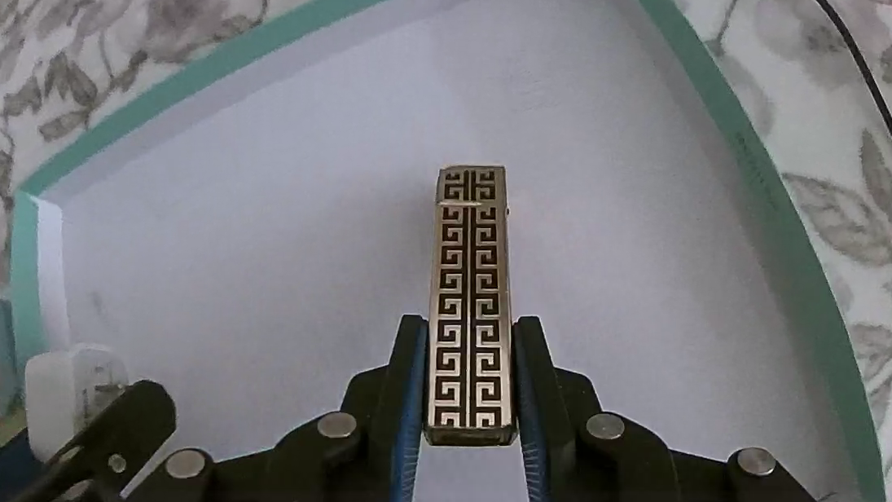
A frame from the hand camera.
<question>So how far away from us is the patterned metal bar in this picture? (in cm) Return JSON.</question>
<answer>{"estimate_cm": 10.1}</answer>
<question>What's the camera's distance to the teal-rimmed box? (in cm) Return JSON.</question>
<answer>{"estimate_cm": 12.0}</answer>
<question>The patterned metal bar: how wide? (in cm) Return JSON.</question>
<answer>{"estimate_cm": 1.8}</answer>
